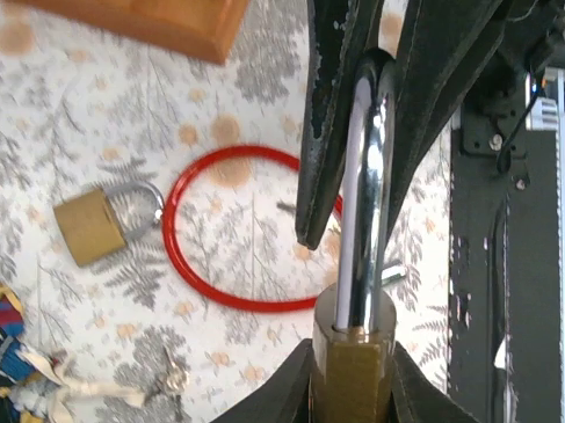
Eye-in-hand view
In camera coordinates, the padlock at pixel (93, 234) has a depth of 0.480 meters.
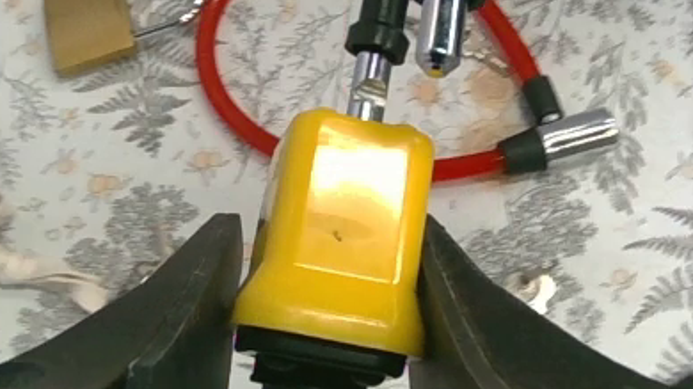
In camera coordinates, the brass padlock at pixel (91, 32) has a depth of 0.459 meters.
